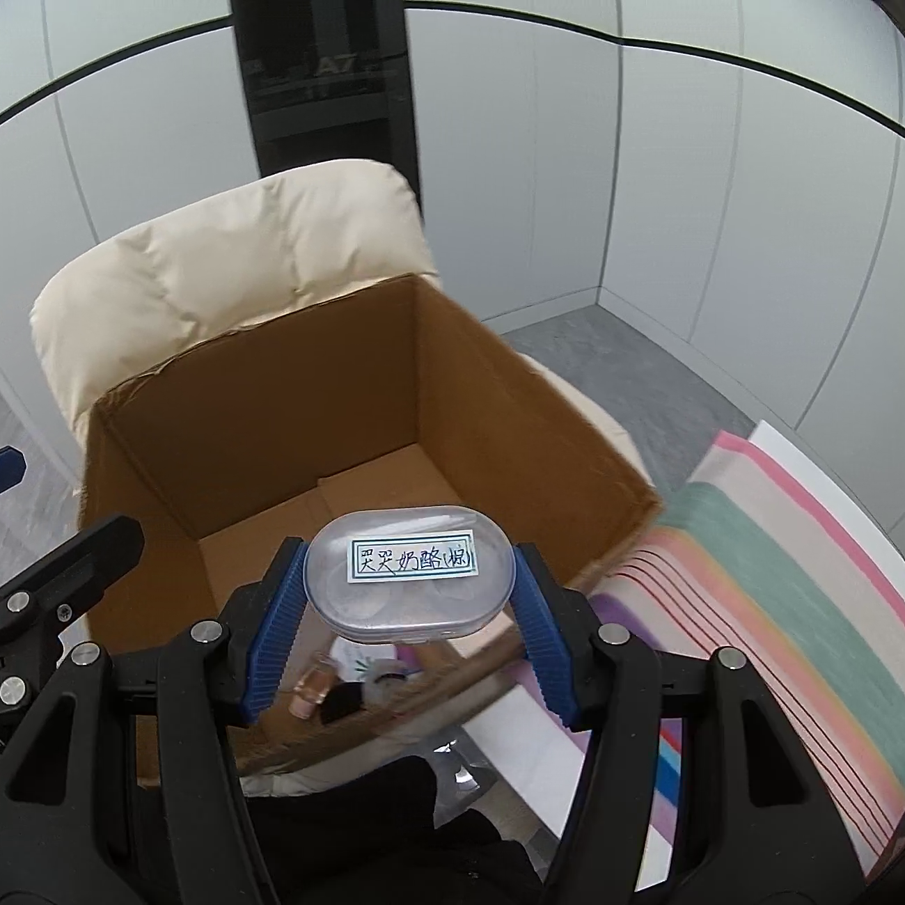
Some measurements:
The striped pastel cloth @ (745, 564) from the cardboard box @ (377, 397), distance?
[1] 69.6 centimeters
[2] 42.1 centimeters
[2] 42.1 centimeters
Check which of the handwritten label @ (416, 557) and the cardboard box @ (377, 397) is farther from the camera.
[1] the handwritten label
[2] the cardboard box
[2] the cardboard box
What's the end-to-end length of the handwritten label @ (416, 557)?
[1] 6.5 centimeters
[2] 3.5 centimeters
[2] 3.5 centimeters
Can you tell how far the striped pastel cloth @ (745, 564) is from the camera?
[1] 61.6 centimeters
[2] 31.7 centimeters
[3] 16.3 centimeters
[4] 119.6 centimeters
[2] 31.7 centimeters
